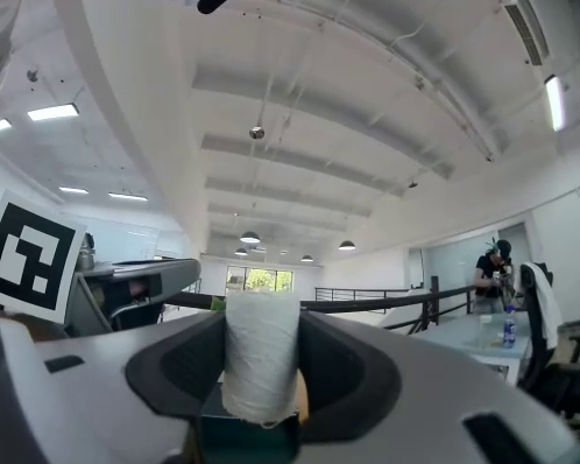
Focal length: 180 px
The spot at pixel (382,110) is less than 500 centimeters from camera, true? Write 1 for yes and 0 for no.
1
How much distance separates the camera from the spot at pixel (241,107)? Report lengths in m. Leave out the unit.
2.473
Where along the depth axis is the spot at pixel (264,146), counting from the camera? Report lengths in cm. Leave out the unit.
341.3
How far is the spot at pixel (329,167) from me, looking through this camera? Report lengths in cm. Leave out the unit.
404.4
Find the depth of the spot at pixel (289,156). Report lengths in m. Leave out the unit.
3.725
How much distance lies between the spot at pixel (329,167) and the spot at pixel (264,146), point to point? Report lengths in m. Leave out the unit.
1.586
